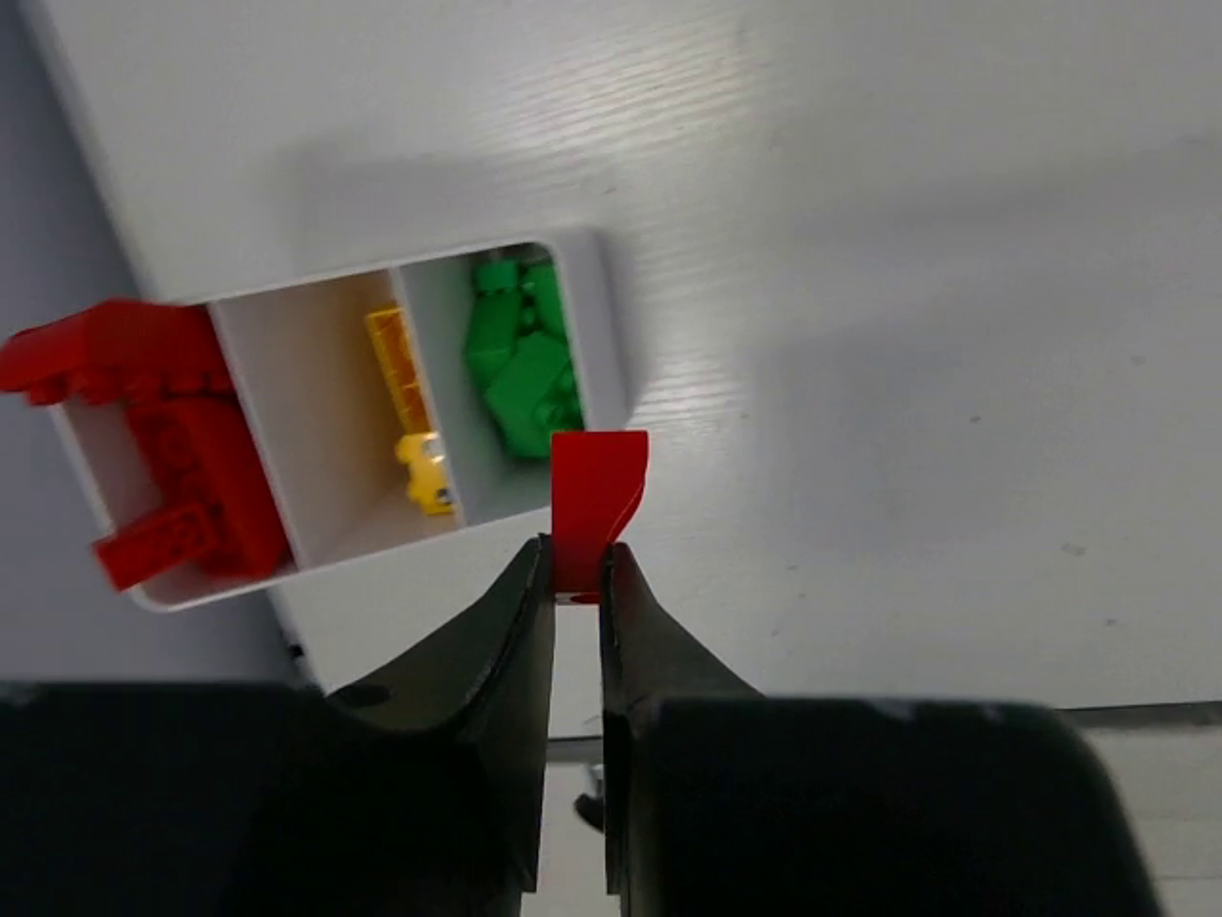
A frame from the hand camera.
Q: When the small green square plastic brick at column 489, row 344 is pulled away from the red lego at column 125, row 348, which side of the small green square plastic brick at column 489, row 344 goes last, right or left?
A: Left.
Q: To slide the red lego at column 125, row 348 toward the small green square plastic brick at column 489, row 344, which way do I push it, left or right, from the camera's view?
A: Right.
